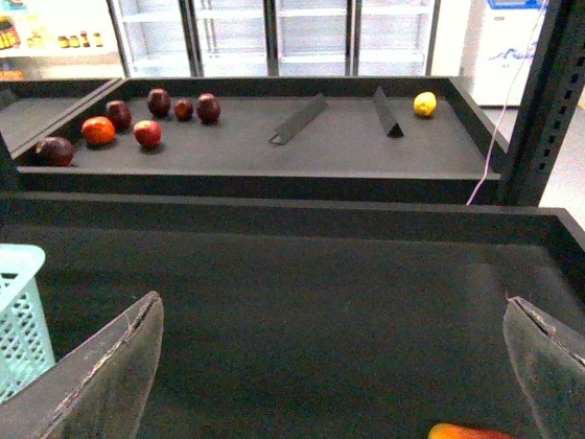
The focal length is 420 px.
camera range to the surface at (130, 329) (meters): 0.082
the surface at (20, 268) camera distance (meters): 0.479
depth to the surface at (428, 94) (meters): 1.329
measured depth of the surface at (544, 281) (meters): 0.679
